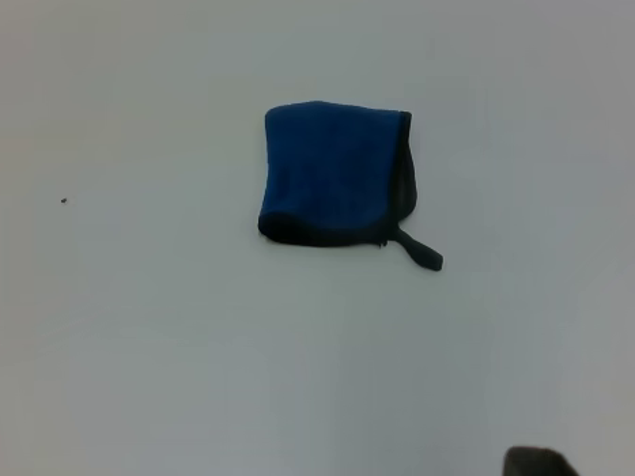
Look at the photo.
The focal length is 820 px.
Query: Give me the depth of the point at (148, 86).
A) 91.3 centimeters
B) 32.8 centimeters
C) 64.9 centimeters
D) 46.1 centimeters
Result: C)
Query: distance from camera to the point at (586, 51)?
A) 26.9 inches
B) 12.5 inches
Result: A)
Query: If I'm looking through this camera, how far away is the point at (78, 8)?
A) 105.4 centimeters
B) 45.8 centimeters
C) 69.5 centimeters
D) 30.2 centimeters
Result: C)
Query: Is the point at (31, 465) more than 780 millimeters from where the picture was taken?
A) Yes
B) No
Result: B)
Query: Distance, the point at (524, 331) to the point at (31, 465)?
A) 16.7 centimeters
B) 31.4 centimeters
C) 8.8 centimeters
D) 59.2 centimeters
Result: B)
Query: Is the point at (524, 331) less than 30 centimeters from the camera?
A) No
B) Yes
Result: A)
